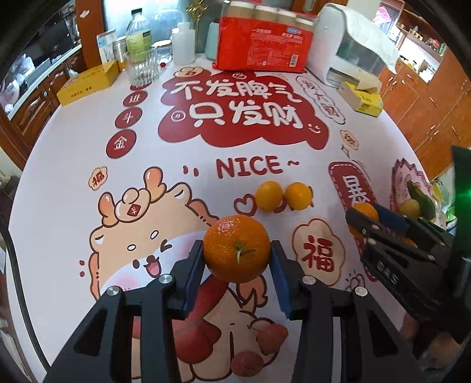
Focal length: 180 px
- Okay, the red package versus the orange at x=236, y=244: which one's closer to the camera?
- Looks like the orange.
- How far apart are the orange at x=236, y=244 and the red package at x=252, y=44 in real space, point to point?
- I'd say 44.6cm.
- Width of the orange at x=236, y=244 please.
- About 4.0cm across.
